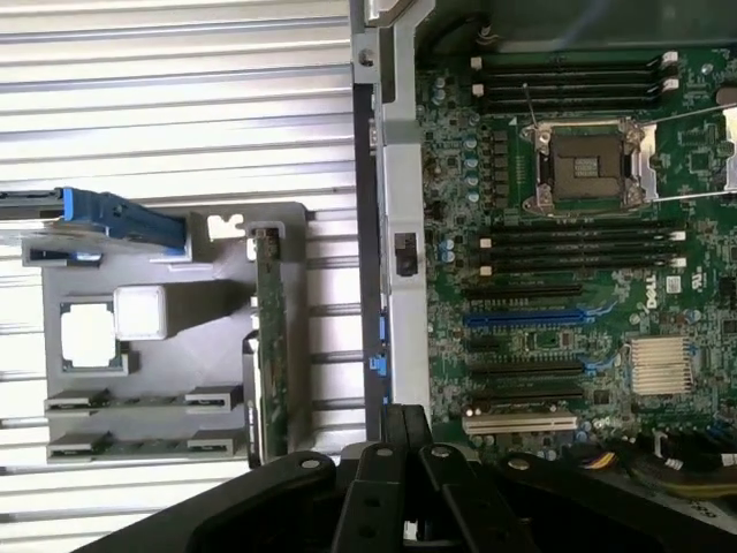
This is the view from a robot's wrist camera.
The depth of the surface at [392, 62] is 221 mm.
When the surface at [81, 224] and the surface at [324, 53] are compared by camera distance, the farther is the surface at [324, 53].
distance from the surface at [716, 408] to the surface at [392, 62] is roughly 367 mm
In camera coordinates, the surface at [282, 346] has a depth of 349 mm.
